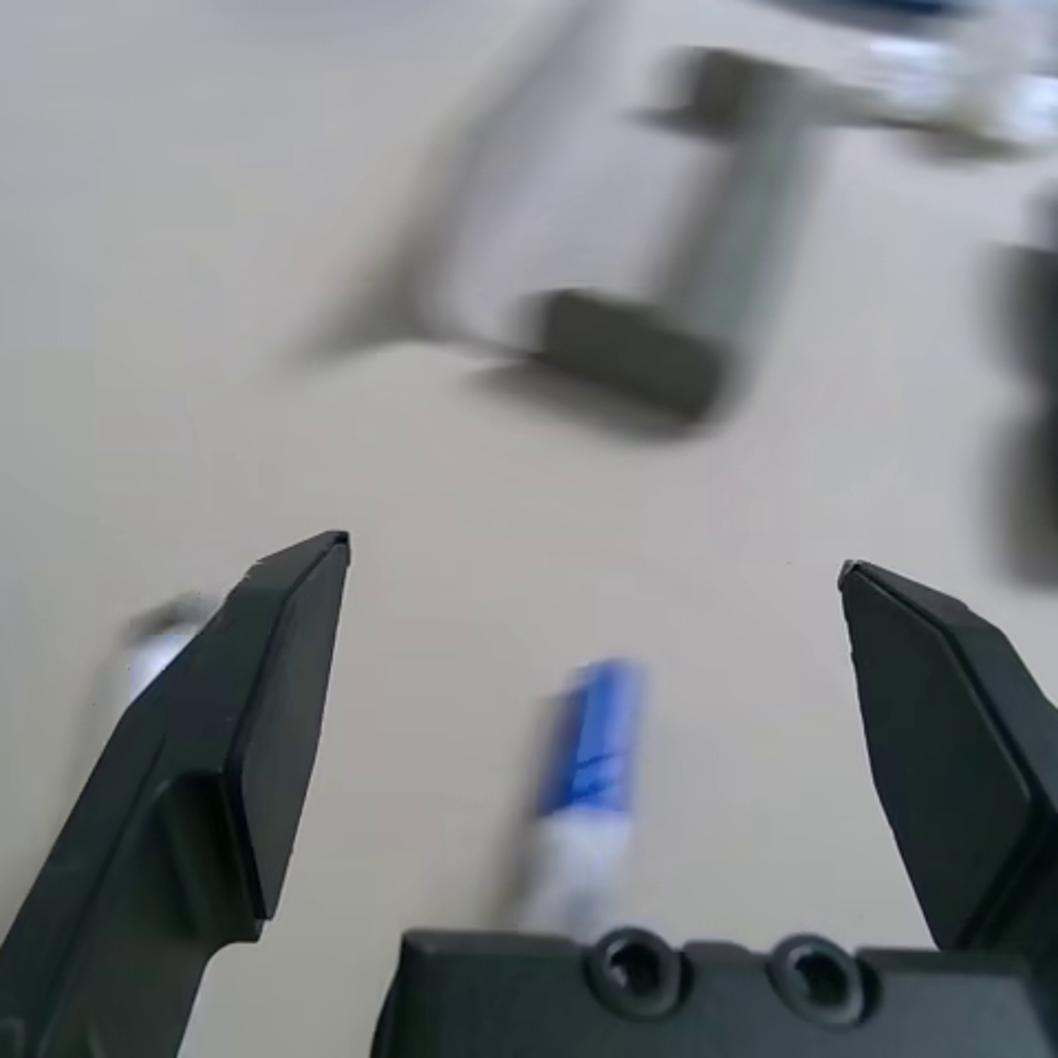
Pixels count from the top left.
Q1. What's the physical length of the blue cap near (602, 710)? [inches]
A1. 1.3 inches

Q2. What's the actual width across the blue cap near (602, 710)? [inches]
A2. 0.6 inches

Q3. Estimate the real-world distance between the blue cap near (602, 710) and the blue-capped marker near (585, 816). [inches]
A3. 0.9 inches

